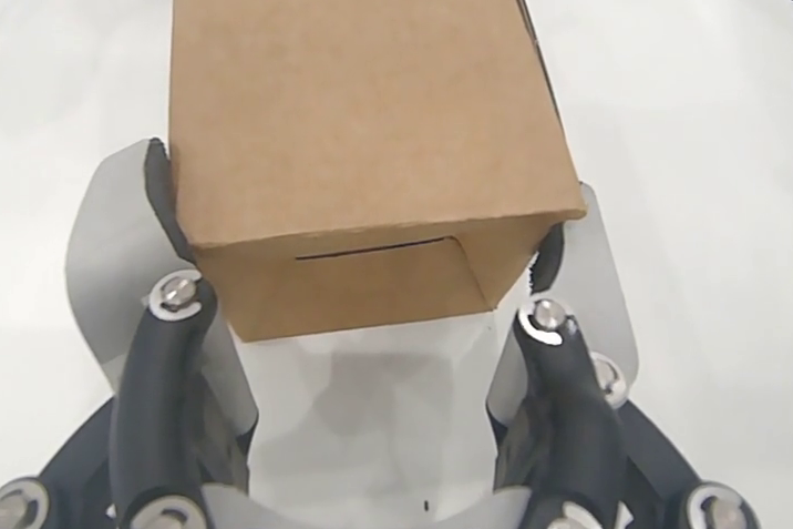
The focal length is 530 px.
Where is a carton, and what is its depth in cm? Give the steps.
Position in the image: (359, 91)
Edges: (170, 150), (555, 104)
Apparent span = √((555 − 170)² + (150 − 104)²) = 388 px
True span ≈ 8.4 cm
Distance = focal length × true span / apparent span = 530 × 8.4 / 388 = 11.5 cm
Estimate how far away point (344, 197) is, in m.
0.107
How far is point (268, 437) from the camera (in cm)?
15.3
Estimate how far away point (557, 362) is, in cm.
8.3
